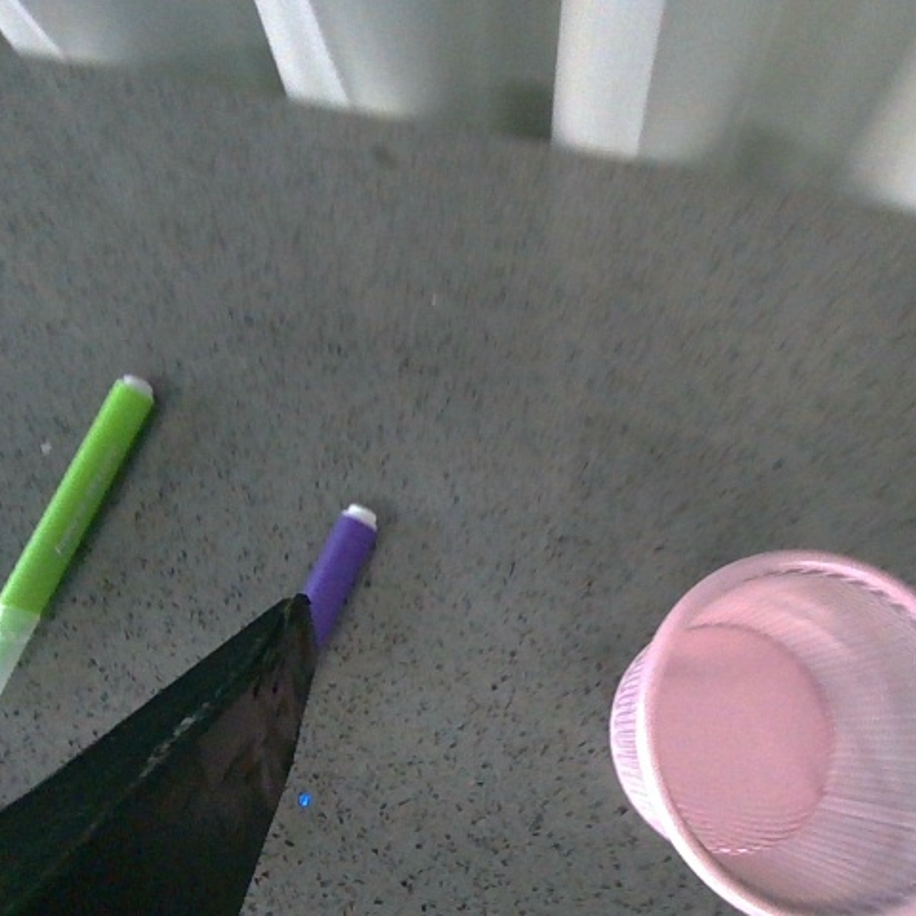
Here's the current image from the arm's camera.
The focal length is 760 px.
Splitting the photo down the middle, which half would be wrong to throw away if the pink cup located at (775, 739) is needed, right or left?
=> Right
If you stood opposite the camera facing the lens, which side is the pink cup on, left or right?
=> Left
